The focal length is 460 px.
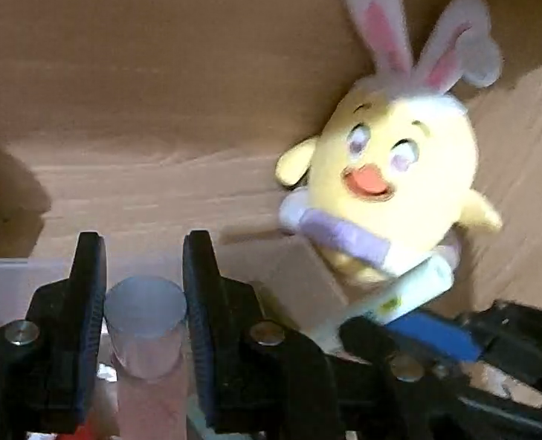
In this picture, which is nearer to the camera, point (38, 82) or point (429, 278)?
point (429, 278)

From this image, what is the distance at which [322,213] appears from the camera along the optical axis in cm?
38.7

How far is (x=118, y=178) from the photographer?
36.8cm

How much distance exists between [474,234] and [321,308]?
22.1 cm

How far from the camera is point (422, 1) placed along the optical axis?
0.416m

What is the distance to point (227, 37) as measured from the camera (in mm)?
327

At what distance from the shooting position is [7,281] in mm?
219

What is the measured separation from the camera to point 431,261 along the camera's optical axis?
17.4 centimetres

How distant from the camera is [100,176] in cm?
35.5

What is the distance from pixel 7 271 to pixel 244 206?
27.2cm

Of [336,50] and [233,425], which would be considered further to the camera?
[336,50]

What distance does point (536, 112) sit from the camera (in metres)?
0.370

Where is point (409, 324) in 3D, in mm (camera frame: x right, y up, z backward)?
(62, -46, -191)

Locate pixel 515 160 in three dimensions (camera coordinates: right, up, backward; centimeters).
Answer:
(24.0, 4.3, -39.5)

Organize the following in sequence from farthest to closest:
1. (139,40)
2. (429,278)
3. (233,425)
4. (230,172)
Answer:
1. (230,172)
2. (139,40)
3. (429,278)
4. (233,425)

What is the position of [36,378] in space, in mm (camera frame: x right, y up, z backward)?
(-39, -30, -70)

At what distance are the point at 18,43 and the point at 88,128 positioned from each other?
0.298ft

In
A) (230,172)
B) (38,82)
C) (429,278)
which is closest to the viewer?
(429,278)

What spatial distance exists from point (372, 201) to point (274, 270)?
0.101 m

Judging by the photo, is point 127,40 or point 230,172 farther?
point 230,172

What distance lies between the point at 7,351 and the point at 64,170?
11.52 inches

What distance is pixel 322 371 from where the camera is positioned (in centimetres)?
8.0

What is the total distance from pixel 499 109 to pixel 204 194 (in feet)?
0.997
